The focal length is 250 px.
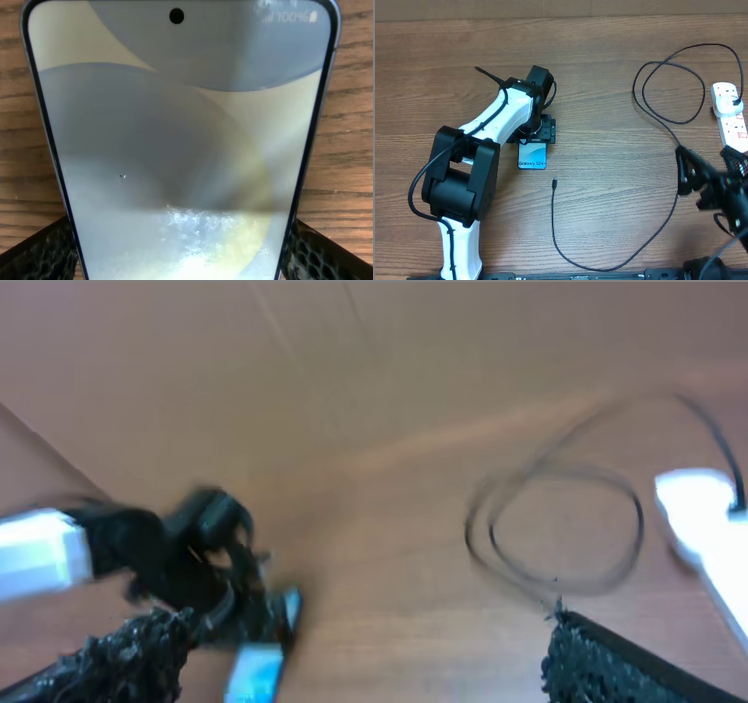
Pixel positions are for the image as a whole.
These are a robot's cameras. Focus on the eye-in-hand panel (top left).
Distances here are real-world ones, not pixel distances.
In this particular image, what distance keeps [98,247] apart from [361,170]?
0.306 feet

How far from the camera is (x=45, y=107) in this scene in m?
0.067

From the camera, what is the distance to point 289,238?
86 mm

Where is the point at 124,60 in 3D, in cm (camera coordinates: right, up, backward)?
(-1.5, 1.9, -6.2)

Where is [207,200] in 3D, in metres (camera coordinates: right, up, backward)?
(0.006, -0.019, -0.078)

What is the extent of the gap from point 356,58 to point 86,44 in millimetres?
71

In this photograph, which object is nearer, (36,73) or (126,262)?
(36,73)

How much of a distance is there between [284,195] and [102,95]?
6.1cm

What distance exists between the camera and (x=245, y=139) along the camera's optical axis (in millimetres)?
70

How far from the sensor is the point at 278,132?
0.229ft

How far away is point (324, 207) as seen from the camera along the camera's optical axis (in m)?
0.091

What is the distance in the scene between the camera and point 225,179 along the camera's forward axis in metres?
0.075

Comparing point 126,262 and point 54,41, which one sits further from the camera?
point 126,262

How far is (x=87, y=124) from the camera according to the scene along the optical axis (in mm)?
68

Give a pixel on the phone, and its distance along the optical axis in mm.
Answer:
[176, 141], 70 mm

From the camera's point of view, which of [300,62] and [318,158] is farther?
[318,158]

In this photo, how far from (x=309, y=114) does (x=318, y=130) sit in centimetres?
1.3

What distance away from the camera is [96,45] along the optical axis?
2.37 inches
